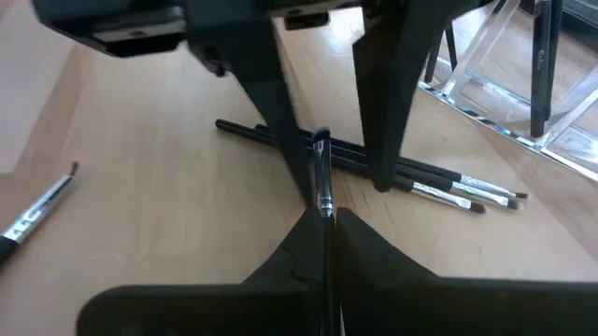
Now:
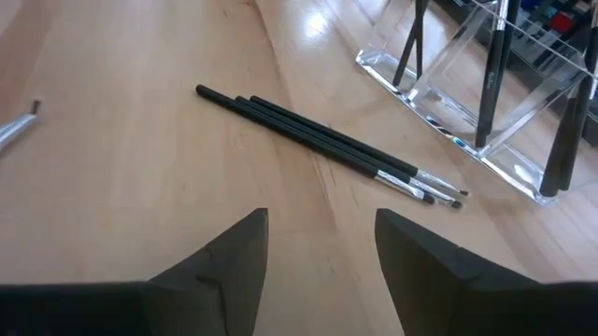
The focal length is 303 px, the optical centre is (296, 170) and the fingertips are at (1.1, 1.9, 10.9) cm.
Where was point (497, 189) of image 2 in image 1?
[564, 183]
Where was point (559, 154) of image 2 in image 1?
out of view
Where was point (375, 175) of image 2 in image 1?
[411, 189]
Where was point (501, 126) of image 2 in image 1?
[564, 107]
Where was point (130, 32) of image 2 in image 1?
[152, 78]
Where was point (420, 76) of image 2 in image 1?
[455, 66]
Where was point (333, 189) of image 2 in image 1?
[364, 209]
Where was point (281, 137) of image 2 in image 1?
[306, 162]
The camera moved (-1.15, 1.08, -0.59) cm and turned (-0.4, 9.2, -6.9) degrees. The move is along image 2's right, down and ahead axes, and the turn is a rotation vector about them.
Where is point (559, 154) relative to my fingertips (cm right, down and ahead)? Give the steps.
Match in image 1: out of view, so can't triangulate
Depth ≈ 20.9 cm
Right of the camera ≈ 18.3 cm
Down from the camera ≈ -1.1 cm
Offset = (right, down, depth) - fingertips = (18.3, -1.1, 20.9) - (1.1, 1.9, 10.9) = (17.2, -3.0, 10.0) cm
If I closed now, would that point be between the fingertips? no
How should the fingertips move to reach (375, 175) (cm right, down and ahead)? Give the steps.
Match in image 1: (411, 189)
Lens distortion: small
With the camera's turn undone = (411, 189) rotated by (0.4, -9.2, 6.9) degrees = (355, 196)
Parallax in y = 196 - 175 = 21 px
Pixels from centre = 196 - 170 = 26 px
Depth = (focal length · move down - pixels from centre · move ahead) / parallax = (303 · 1.08 - 26 · (-0.59)) / 21 = (327.24 - (-15.34)) / 21 = 342.58 / 21 = 16.3 cm
Right of the camera = (x - centre x) · depth / focal length = (375 - 296) · 16.3 / 303 = 4.2 cm
Down from the camera = (y - centre y) · depth / focal length = (175 - 170) · 16.3 / 303 = 0.3 cm
Offset = (right, down, depth) - fingertips = (4.2, 0.3, 16.3) - (1.1, 1.9, 10.9) = (3.1, -1.6, 5.4) cm
If I closed now, would that point be between the fingertips? no
